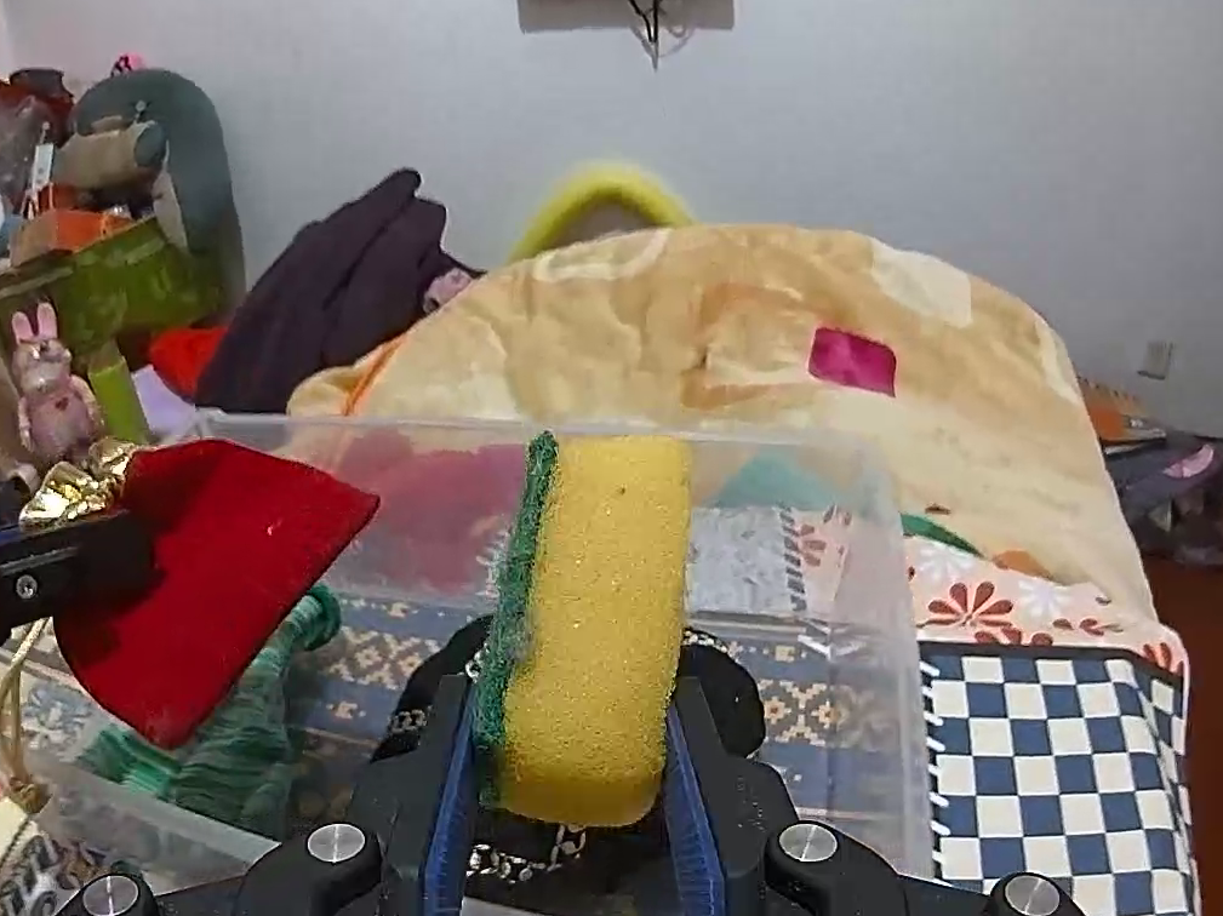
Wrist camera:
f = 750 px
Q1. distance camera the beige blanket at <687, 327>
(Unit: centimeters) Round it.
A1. 70 cm

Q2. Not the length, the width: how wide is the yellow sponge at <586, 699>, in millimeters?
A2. 24 mm

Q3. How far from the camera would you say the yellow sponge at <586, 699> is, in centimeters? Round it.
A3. 11 cm

